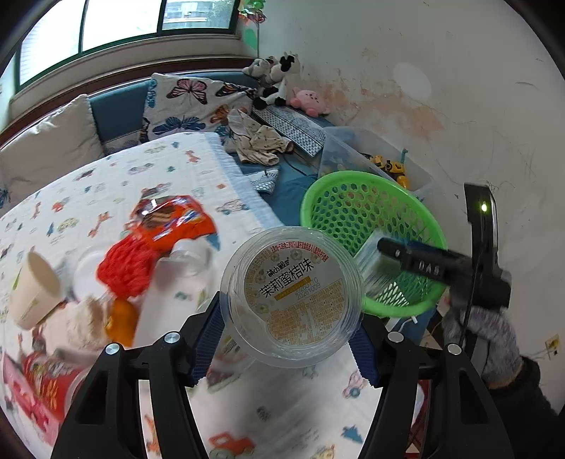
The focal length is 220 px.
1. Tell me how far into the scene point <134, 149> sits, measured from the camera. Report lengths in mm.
376 mm
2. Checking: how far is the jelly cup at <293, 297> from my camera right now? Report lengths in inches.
4.1 in
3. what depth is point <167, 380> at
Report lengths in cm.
4.9 cm
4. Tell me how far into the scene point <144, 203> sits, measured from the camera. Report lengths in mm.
253 mm
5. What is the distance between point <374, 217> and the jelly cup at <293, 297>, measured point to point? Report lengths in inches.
15.2 in
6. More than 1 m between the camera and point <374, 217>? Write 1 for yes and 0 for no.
0
